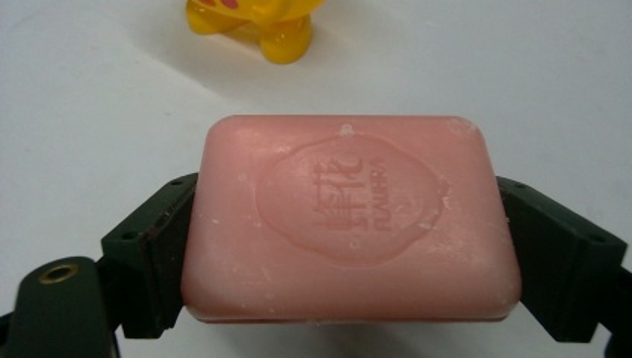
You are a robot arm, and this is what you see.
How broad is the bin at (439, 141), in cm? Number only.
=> Can't see any bin
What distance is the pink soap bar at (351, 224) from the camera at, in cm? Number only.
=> 7.3
